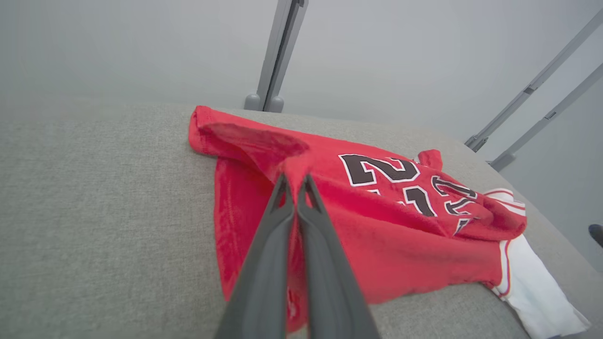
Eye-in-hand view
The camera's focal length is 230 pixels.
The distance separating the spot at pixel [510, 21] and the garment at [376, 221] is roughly 89.0 centimeters.
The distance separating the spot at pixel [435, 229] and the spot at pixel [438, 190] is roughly 5.7 centimeters.
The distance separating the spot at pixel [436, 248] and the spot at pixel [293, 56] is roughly 53.9 centimeters.
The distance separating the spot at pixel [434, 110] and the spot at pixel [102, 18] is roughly 100.0 centimeters.
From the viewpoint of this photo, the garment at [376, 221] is 19.4 centimeters away.
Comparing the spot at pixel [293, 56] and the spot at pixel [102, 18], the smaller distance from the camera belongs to the spot at pixel [102, 18].
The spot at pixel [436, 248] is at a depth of 20.6 centimeters.
